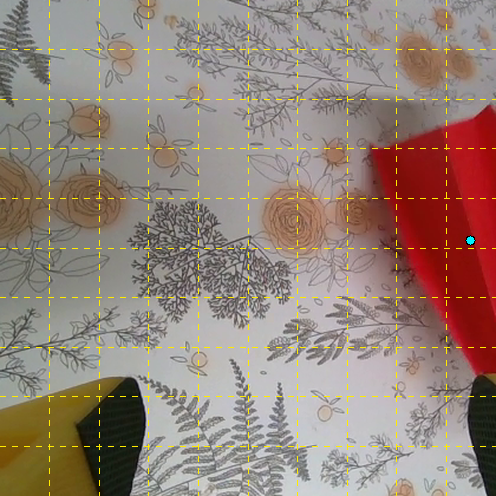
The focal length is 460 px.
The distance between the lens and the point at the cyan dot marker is 24 centimetres.
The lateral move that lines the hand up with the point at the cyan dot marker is 9 centimetres right.
